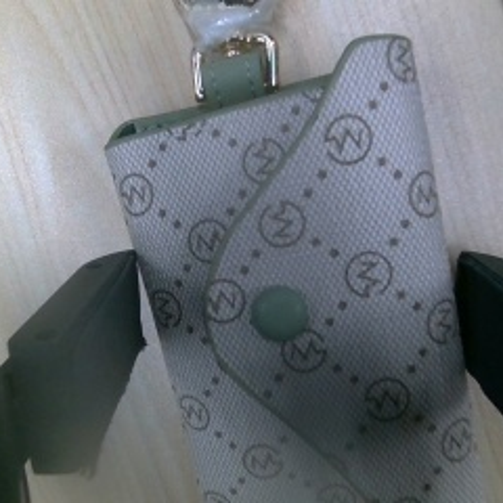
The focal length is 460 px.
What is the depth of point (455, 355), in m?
0.088
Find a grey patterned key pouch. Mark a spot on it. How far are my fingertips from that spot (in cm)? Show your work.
Where the fingertips would meet: at (291, 277), depth ≈ 11.2 cm
Grey patterned key pouch: at (304, 304), depth ≈ 8.4 cm
Forward = object depth - fingertip depth = 8.4 - 11.2 = -2.8 cm
Right of the fingertips ≈ 0.0 cm
Down from the fingertips ≈ 0.3 cm
Straight-line distance = √(forward² + right² + down²) = √((-2.8)² + 0.0² + 0.3²) = 2.8 cm
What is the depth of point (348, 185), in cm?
8.1
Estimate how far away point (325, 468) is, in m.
0.095
